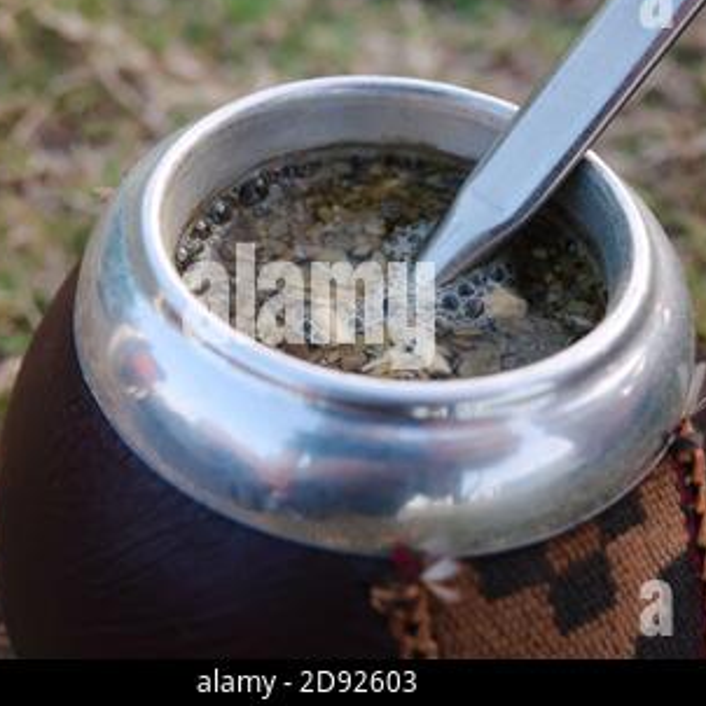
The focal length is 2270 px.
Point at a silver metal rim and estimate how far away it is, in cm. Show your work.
Pixel: (379, 424)
Edges: (75, 326), (674, 419)
Span in the image = sqrt((674 - 75)^2 + (419 - 326)^2) = 606 px
True span: about 7.4 cm
Depth = focal length * true span / span in the image = 2270 * 7.4 / 606 = 27.7 cm
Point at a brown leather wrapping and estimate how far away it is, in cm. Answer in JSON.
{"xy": [286, 592], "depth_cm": 27.8}
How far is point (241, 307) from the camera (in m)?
0.305
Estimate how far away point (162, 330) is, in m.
0.283
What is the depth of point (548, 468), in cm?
27.7
